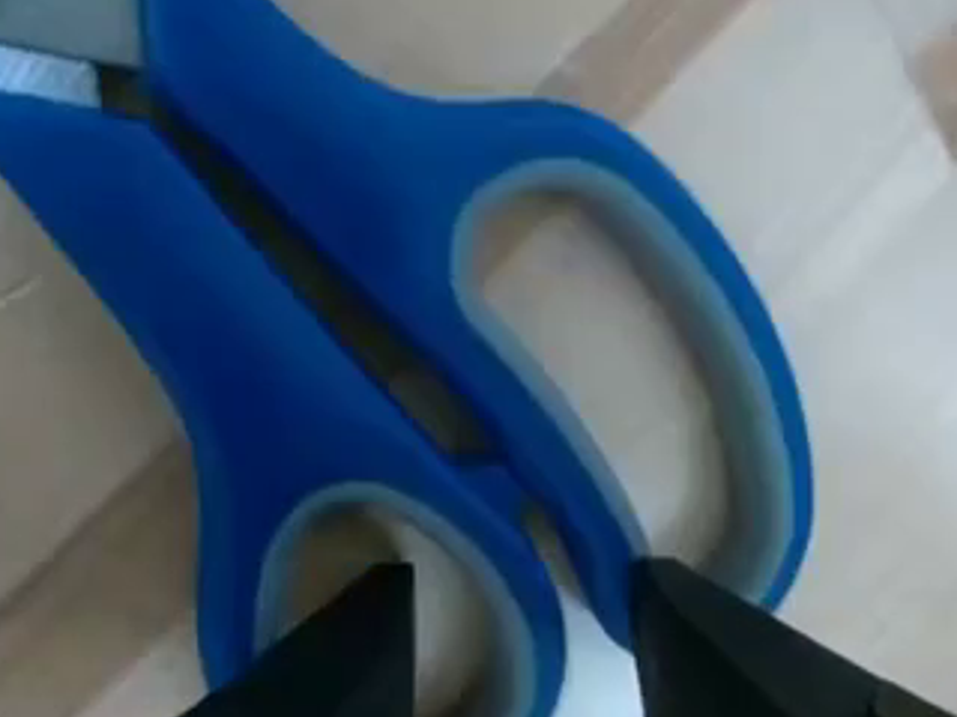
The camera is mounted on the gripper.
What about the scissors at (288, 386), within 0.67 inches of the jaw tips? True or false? False.
